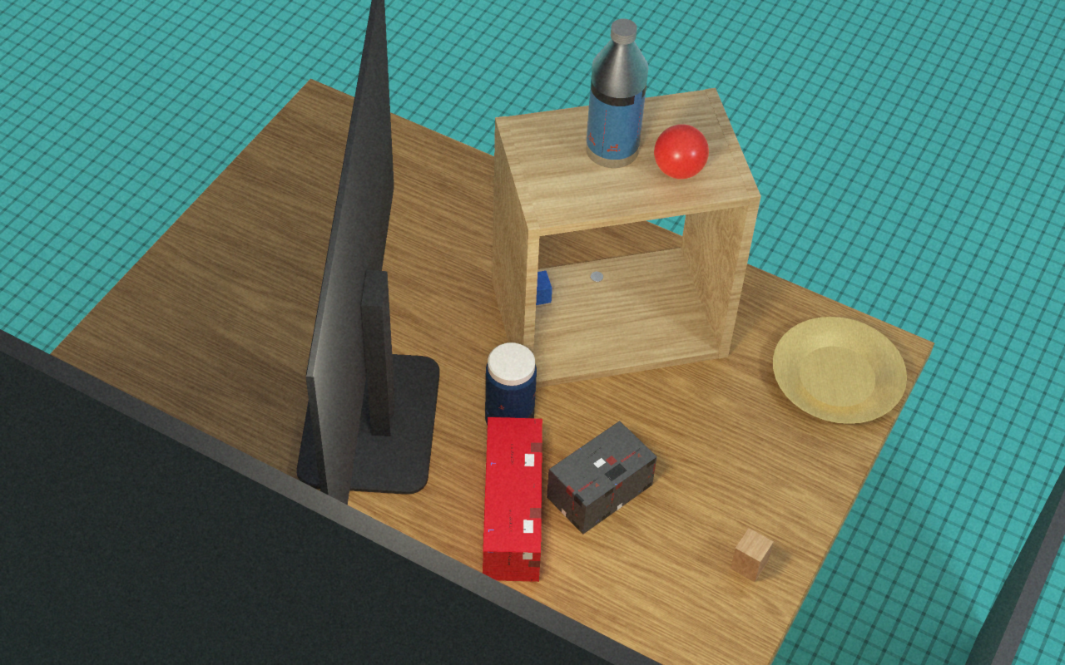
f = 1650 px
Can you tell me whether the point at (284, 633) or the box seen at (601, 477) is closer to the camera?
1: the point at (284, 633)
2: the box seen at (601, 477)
1
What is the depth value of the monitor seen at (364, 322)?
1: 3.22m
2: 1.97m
2
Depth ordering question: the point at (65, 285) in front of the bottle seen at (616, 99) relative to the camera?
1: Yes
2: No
2
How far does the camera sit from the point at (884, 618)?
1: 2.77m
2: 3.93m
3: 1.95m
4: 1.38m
1
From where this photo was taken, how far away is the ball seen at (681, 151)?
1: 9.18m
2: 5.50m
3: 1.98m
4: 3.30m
3
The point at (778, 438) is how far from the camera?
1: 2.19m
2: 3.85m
1
